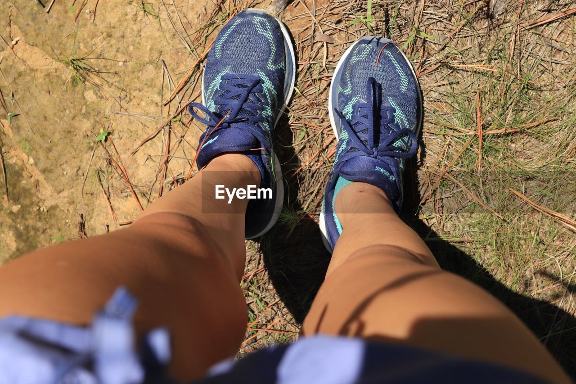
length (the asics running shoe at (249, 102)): 25.9 centimeters.
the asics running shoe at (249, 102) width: 11.2 centimeters.
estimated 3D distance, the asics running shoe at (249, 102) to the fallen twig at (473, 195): 26.3 centimeters.
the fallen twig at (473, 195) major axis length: 8.9 centimeters.
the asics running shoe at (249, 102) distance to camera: 50.7 centimeters.
